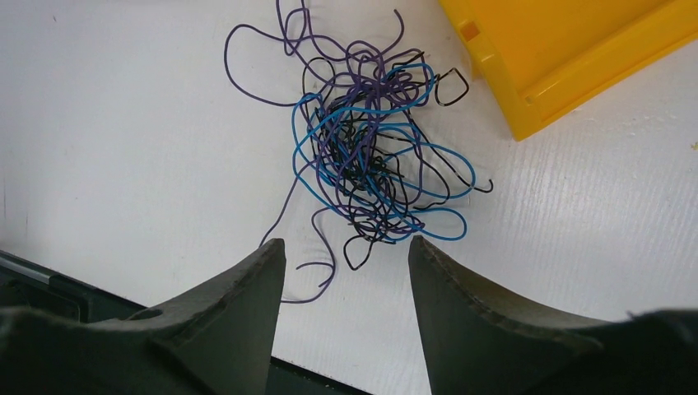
Query: Is the yellow bin at (568, 49) within a radius of 9 cm around the gripper fingertips?
Result: no
